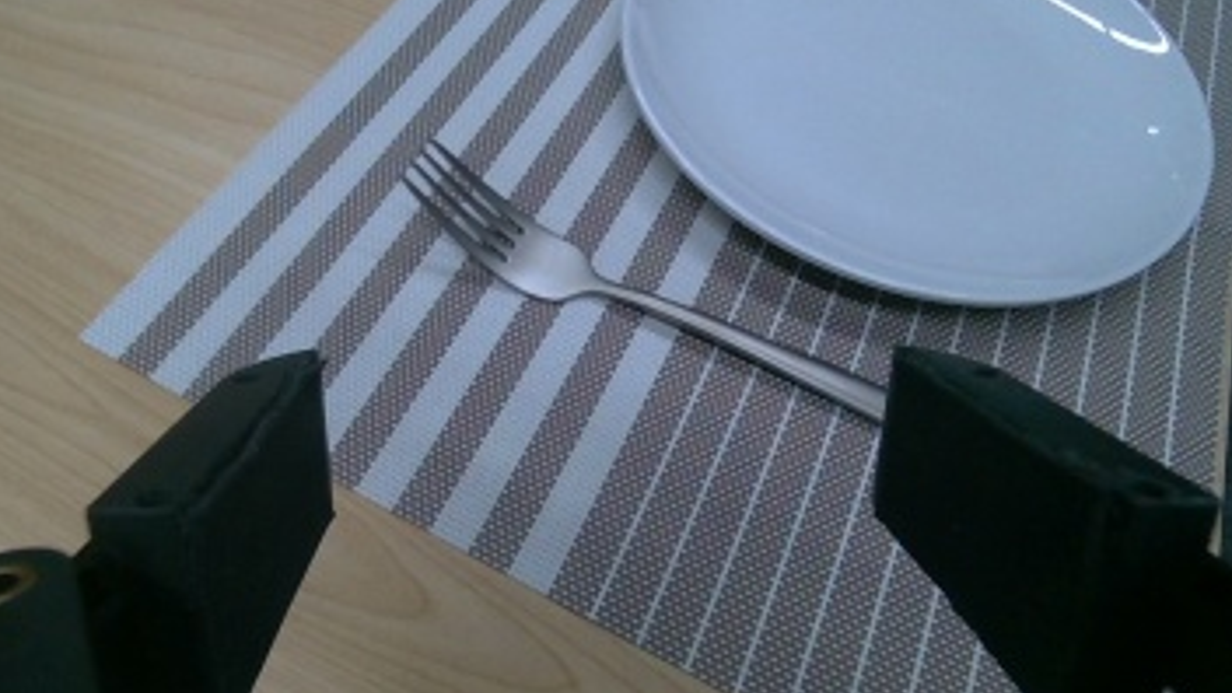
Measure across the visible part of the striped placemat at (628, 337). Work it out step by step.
Actual size ≈ 34.4 cm
Edge pixels: (85, 337), (1223, 337)
Size in the image = 1223 − 85 = 1138 px
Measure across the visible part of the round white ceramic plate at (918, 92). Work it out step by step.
Actual size ≈ 19.4 cm
Edge pixels: (642, 112), (1205, 112)
Size in the image = 1205 − 642 = 563 px
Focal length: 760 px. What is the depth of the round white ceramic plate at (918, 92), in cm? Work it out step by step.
Distance from the camera = focal length × actual size ÷ size in the image = 760 × 19.4 ÷ 563 = 26.2 cm
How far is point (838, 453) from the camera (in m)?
0.212
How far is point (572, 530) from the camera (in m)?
0.199
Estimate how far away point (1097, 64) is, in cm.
28.0
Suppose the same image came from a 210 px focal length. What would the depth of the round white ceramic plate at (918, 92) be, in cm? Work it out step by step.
Distance from the camera = focal length × actual size ÷ size in the image = 210 × 19.4 ÷ 563 = 7.2 cm
